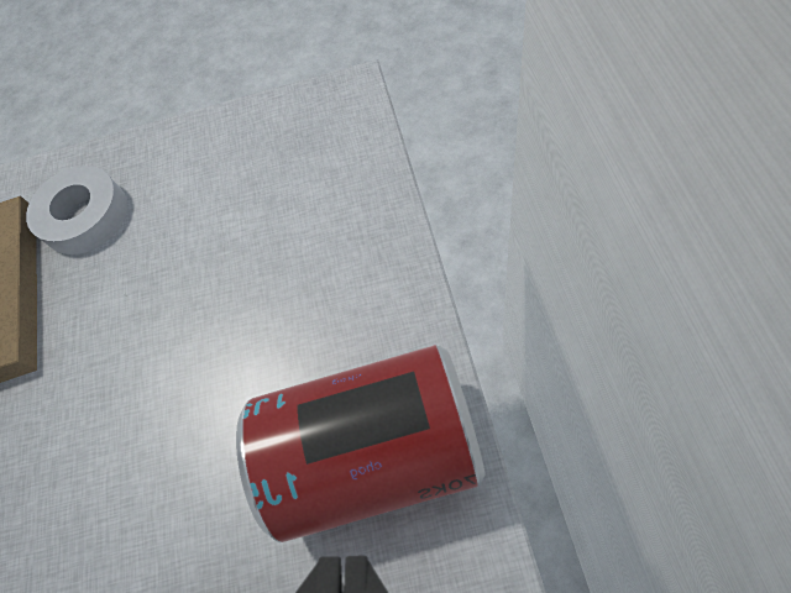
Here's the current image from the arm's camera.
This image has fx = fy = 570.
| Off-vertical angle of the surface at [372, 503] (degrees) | 23° |
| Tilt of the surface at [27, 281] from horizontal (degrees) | 90° |
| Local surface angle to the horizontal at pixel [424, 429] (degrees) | 18° |
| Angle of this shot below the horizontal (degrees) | 63° |
